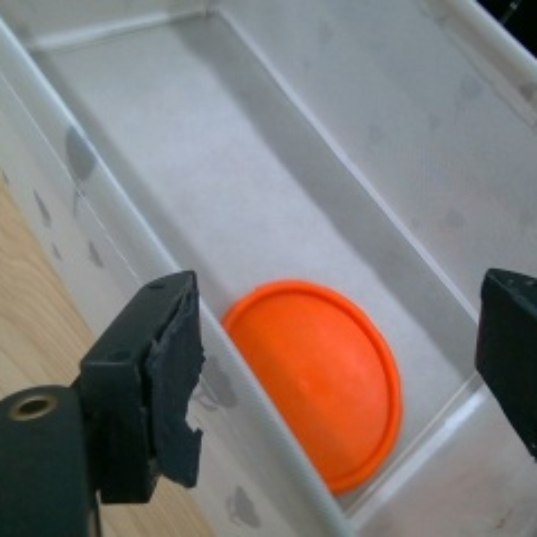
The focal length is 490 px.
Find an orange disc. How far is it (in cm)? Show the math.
Location: (318, 377)
Edges: (271, 283), (386, 459)
Size in the image = √((386 - 271)² + (459 - 283)²) = 210 px
Physical size ≈ 15.2 cm
Depth = focal length · physical size / size in the image = 490 · 15.2 / 210 = 35.5 cm
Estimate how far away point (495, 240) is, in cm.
38.8
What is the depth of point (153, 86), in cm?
43.9
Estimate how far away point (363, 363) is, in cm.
37.5
